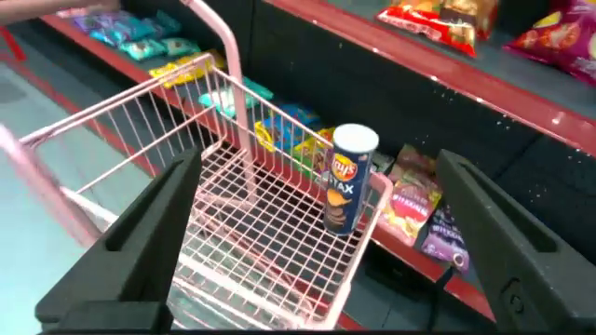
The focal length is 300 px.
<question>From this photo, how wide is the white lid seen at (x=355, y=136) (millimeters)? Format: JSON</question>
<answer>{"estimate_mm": 68}</answer>
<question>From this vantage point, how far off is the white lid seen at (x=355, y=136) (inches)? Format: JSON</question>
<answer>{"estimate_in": 18.4}</answer>
